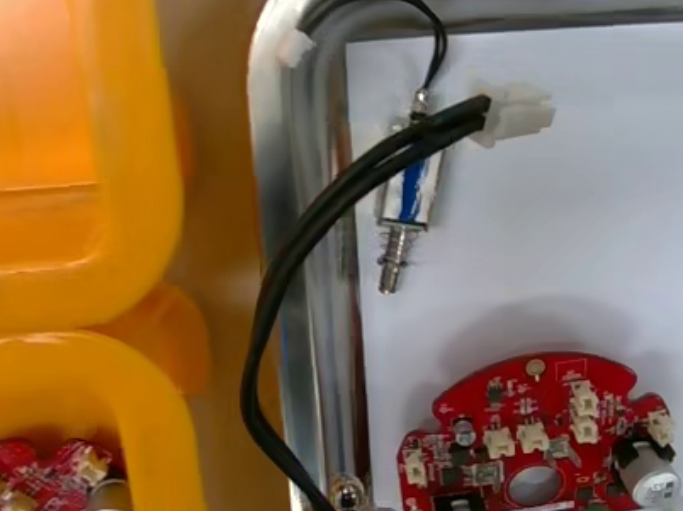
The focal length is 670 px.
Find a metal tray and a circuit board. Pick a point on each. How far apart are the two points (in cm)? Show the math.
Metal tray: at (299, 133), depth ≈ 17.3 cm
Circuit board: at (529, 449), depth ≈ 21.0 cm
Offset in the image plane ≈ 11.5 cm
Depth offset = 21.0 - 17.3 = 3.7 cm
Total distance = √(offset in the image plane² + depth offset²) = √(11.5² + 3.7²) = 12.1 cm
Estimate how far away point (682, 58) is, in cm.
19.8
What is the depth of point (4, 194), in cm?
19.4
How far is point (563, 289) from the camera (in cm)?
21.5
